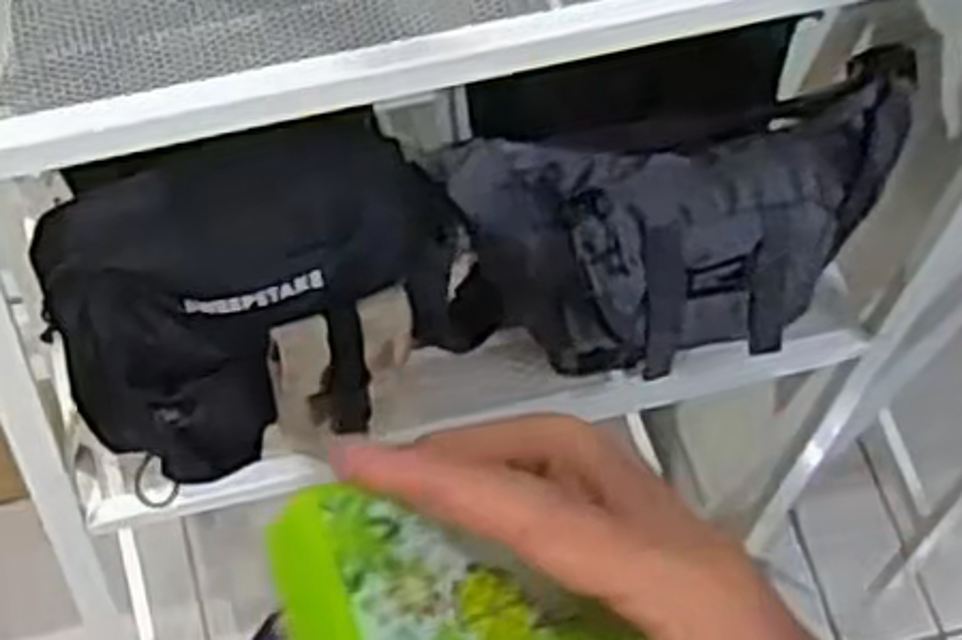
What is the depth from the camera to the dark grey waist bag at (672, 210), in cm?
84.3
